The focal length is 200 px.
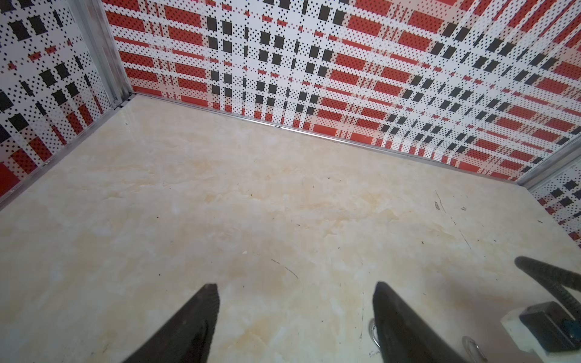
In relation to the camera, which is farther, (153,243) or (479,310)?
(479,310)

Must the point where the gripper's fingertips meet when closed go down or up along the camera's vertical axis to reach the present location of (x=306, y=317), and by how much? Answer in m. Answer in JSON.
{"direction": "down", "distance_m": 0.120}

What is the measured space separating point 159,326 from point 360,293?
264 mm

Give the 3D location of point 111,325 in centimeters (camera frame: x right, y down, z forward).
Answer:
(-20.2, 15.0, 22.5)

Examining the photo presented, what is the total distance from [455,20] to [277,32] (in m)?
0.356

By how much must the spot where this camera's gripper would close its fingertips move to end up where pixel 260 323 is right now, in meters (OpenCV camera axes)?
(-0.043, 0.118, 0.162)

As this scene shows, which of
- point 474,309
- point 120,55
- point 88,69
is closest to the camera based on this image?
point 474,309

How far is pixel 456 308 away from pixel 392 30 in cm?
49.4

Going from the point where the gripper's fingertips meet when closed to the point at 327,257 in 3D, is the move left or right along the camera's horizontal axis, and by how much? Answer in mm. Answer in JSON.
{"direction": "right", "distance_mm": 54}

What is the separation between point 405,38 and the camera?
432 millimetres

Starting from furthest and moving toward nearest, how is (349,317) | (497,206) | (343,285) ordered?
(497,206), (343,285), (349,317)

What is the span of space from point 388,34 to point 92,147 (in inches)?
23.87

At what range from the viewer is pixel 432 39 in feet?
1.412

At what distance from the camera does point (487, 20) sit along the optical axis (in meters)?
0.404

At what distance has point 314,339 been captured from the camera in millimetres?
258

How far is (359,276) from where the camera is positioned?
1.061ft

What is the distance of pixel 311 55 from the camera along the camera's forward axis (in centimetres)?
46.2

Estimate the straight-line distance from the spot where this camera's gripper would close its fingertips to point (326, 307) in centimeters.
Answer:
22.8

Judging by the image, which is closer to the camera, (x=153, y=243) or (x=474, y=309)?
(x=153, y=243)

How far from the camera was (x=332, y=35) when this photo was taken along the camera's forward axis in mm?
434

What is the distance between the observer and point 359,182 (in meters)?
0.466

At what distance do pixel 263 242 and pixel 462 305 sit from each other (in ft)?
1.101

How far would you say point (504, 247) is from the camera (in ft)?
1.434

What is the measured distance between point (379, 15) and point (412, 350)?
0.510m

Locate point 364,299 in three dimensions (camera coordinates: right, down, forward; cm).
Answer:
(10.4, 16.6, 30.4)

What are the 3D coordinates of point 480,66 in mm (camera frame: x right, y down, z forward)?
(419, -240, 462)

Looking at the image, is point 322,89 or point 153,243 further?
point 322,89
